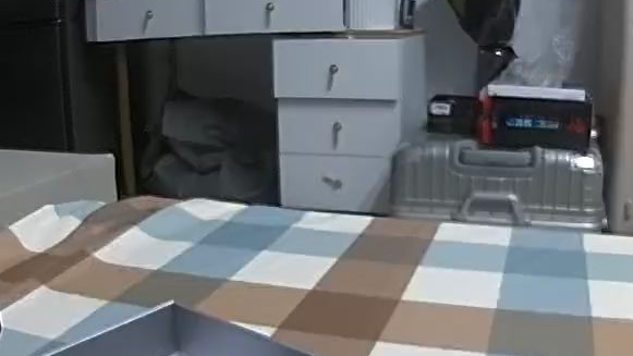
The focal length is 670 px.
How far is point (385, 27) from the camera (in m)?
1.701
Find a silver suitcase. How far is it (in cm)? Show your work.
Pixel: (442, 178)
Opposite edges: (393, 174), (602, 190)
Size in pixels = sqrt((602 - 393)^2 + (190 - 174)^2) = 210 px
Real size ≈ 46.0 cm
Depth = focal length * real size / size in pixels = 670 * 46.0 / 210 = 146.8 cm
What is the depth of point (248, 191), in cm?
195.9
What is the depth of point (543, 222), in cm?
142.0
